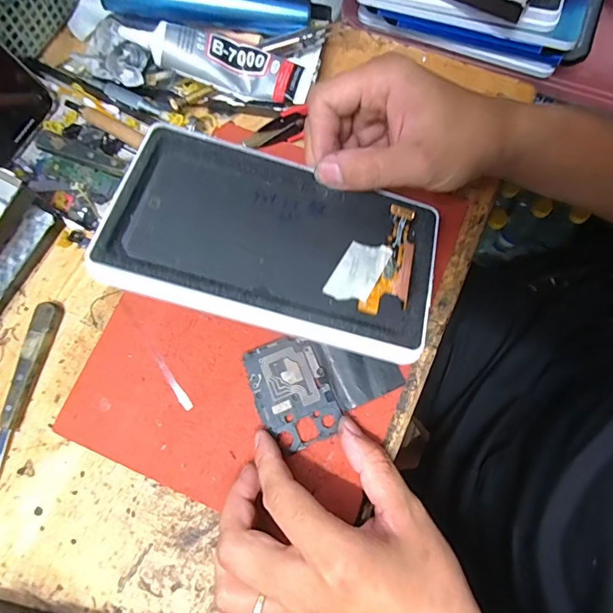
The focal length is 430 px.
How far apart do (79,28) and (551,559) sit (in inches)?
21.80

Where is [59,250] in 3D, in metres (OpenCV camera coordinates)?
(-0.182, -0.042, 0.324)

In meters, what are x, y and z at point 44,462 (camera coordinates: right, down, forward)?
(-0.169, 0.101, 0.286)

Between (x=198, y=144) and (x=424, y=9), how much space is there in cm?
23.4

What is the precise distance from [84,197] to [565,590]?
0.44 m

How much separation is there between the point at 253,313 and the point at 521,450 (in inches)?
12.16

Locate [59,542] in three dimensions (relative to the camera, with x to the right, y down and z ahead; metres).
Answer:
(-0.152, 0.145, 0.273)

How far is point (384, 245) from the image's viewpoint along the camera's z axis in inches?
9.98

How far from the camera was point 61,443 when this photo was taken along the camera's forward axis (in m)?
0.29

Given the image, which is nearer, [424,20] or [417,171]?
[417,171]

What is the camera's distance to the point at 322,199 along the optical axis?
25.9 cm

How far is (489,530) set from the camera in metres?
0.36

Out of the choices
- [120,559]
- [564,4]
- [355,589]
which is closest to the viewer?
[355,589]

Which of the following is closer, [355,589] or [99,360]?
[355,589]

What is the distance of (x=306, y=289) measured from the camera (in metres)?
0.24

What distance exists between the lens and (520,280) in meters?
0.80

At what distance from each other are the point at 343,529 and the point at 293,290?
12.4 cm

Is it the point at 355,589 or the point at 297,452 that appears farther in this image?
the point at 297,452

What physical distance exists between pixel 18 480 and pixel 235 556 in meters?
0.16

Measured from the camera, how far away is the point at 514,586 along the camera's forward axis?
33.0 cm

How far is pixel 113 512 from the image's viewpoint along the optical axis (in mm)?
276

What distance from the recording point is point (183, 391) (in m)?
0.29

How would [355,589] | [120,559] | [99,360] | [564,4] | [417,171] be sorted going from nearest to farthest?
1. [355,589]
2. [417,171]
3. [120,559]
4. [99,360]
5. [564,4]
